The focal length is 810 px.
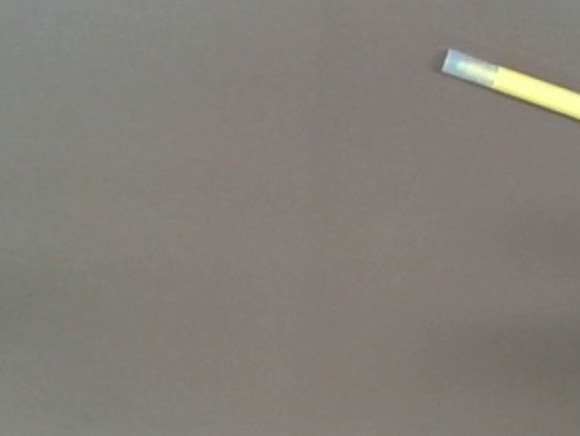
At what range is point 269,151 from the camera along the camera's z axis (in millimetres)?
565

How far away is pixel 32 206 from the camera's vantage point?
1.942 ft

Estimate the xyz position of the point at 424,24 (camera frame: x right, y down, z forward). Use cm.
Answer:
(9.0, -12.9, 53.3)

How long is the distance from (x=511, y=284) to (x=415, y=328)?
0.250 feet

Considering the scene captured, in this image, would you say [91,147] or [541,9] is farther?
[91,147]

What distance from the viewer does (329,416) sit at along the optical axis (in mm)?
610

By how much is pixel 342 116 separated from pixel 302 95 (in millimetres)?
31

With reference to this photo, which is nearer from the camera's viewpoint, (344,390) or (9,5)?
(9,5)

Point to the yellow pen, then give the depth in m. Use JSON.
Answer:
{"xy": [539, 93], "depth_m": 0.532}

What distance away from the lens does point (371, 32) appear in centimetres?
53.8

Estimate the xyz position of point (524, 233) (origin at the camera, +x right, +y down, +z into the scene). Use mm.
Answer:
(166, 11, 561)

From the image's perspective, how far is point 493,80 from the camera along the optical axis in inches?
21.03

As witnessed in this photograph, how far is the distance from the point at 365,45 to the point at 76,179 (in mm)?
223

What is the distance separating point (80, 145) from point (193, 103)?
86 millimetres

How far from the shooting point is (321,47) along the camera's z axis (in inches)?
21.41

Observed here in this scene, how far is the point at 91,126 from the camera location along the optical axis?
22.57 inches

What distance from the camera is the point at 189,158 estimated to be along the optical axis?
572 millimetres

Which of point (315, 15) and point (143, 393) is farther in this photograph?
point (143, 393)
